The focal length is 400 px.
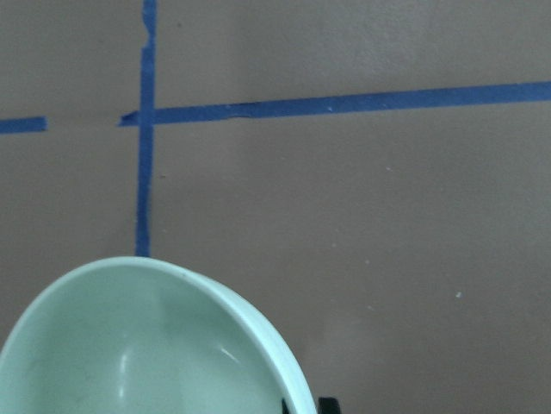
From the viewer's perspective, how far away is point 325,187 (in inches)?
8.78

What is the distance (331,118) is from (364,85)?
0.085 feet

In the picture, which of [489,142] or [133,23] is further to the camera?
[133,23]

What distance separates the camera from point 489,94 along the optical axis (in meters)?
0.211

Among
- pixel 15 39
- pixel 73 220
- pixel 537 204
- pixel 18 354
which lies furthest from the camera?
pixel 15 39

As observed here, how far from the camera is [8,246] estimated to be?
260 mm

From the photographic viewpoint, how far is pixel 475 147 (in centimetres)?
21.0

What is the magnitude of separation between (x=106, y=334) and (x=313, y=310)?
0.105m

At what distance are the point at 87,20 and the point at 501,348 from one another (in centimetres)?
31.4

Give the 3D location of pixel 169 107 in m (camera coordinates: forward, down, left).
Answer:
(0.246, -0.061, 0.066)

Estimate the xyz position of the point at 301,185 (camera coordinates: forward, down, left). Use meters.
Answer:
(0.226, -0.012, -0.014)

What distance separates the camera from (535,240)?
20.1cm

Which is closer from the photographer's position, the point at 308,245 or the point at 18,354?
the point at 18,354

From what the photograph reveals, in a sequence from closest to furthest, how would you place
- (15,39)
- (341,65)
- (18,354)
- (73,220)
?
1. (18,354)
2. (341,65)
3. (73,220)
4. (15,39)

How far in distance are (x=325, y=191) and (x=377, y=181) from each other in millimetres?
29

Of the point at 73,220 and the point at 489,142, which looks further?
the point at 73,220

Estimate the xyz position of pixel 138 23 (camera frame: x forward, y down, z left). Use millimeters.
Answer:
(255, -117, 89)

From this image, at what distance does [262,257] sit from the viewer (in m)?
0.226

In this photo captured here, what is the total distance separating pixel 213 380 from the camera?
7.50 inches

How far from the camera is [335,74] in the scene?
227 mm

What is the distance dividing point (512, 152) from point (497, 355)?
104mm

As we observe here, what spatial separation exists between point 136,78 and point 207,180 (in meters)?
0.083

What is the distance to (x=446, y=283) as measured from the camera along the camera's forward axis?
207 millimetres
